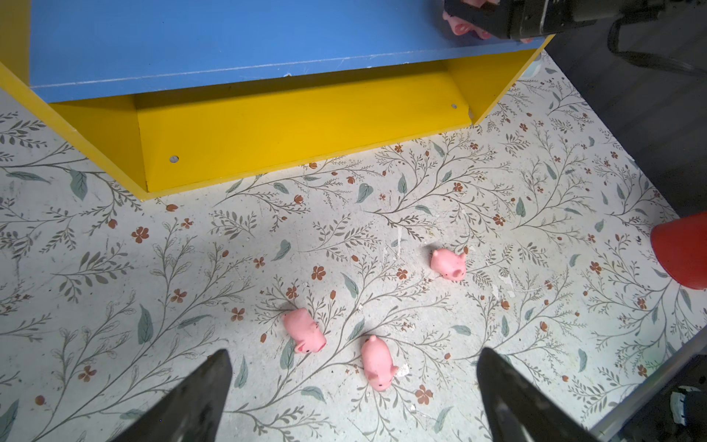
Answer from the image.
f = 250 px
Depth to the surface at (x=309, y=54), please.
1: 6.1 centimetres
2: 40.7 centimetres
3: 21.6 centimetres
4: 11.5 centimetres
3
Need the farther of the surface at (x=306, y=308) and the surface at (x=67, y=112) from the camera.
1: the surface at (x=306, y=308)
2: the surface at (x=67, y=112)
1
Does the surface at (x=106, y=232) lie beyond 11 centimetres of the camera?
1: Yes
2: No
1
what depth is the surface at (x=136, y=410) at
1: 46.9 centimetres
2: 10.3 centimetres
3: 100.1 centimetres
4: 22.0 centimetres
4
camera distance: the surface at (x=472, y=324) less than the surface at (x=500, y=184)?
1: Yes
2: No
1
